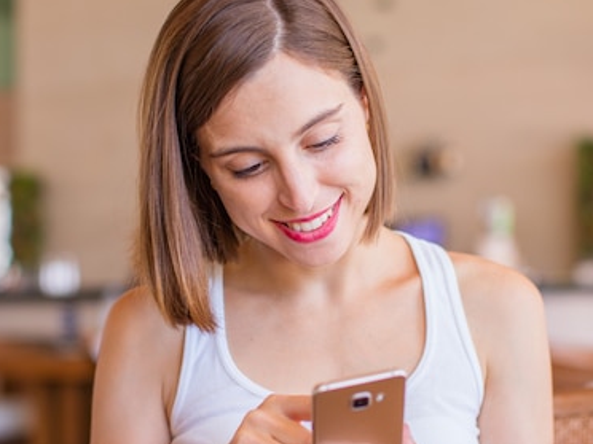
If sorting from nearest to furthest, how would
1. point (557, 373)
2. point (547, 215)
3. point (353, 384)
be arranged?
point (353, 384) < point (557, 373) < point (547, 215)

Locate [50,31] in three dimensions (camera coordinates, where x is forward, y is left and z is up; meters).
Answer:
(10.19, 2.04, 1.58)

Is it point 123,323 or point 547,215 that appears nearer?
point 123,323

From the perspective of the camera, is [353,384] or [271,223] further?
[271,223]

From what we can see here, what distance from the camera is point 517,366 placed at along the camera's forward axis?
1.32m

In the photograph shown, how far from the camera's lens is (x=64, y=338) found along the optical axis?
6006mm

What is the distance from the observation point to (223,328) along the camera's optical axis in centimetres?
137

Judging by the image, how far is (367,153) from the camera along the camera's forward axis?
50.3 inches

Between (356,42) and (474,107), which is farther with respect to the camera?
(474,107)

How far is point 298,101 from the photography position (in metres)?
1.22

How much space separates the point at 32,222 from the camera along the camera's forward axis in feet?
32.4

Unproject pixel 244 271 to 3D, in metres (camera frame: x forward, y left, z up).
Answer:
(1.44, 0.06, -0.06)

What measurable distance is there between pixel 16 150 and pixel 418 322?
9926 millimetres

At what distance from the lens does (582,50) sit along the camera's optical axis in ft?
27.4

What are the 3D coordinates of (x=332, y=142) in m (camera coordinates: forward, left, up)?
(1.23, -0.04, 0.08)

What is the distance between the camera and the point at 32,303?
6531mm

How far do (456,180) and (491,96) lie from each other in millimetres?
645

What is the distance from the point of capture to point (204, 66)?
1233 millimetres

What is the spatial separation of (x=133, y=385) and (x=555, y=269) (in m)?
7.25

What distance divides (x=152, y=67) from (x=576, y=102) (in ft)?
24.4

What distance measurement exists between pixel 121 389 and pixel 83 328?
16.8 ft

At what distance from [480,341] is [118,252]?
27.9 ft

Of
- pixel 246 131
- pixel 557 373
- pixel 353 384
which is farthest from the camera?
pixel 557 373
